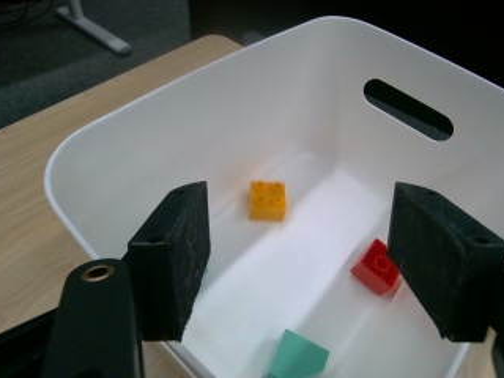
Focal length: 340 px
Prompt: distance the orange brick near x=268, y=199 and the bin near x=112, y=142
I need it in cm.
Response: Taking depth into account, the orange brick near x=268, y=199 and the bin near x=112, y=142 are 15.6 cm apart.

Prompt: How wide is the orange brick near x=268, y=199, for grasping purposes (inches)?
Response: The orange brick near x=268, y=199 measures 1.3 in across.

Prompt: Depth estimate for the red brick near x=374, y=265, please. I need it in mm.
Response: The depth of the red brick near x=374, y=265 is 272 mm.

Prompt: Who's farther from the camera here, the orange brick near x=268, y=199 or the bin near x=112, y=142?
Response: Of the orange brick near x=268, y=199 and the bin near x=112, y=142, the more distant from the viewpoint is the orange brick.

